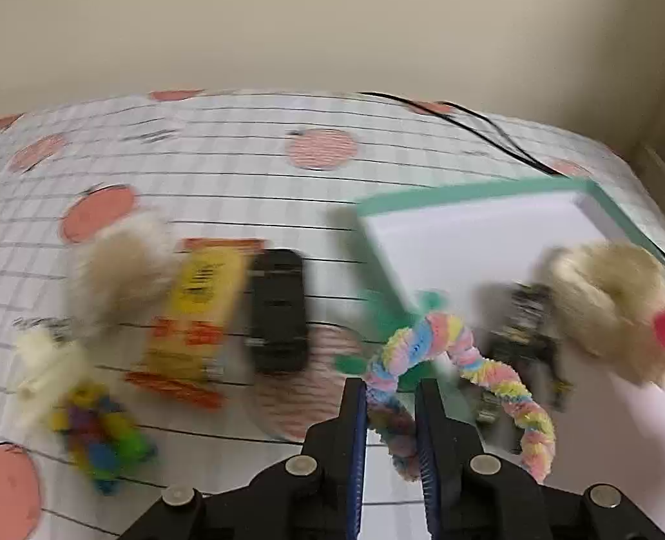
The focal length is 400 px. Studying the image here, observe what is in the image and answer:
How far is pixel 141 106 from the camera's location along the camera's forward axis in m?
0.386

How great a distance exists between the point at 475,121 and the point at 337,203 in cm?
22.5

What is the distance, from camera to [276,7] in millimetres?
374

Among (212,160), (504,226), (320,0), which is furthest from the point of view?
(320,0)

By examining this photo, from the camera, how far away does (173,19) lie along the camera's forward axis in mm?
374

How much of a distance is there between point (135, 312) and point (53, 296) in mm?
74

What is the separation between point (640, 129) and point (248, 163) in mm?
558

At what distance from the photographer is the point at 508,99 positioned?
1.455 ft

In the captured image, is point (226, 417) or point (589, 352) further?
point (589, 352)

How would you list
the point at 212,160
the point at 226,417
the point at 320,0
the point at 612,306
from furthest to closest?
the point at 320,0
the point at 212,160
the point at 612,306
the point at 226,417

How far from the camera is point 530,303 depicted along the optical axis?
0.645ft

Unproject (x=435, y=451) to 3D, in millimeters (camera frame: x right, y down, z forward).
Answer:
(22, 40, 78)

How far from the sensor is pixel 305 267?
219 mm

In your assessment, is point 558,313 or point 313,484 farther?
point 558,313

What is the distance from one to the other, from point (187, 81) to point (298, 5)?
163mm

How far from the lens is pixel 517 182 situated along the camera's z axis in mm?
281

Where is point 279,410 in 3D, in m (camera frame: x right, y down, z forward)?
(-0.027, 0.069, 0.187)

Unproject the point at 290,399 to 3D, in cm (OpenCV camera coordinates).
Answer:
(-2.2, 6.5, 19.2)

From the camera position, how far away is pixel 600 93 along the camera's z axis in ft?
1.357

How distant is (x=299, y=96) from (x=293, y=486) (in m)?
0.410

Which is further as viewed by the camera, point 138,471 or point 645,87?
point 645,87

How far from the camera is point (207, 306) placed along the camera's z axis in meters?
0.194

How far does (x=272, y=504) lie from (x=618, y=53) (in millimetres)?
590
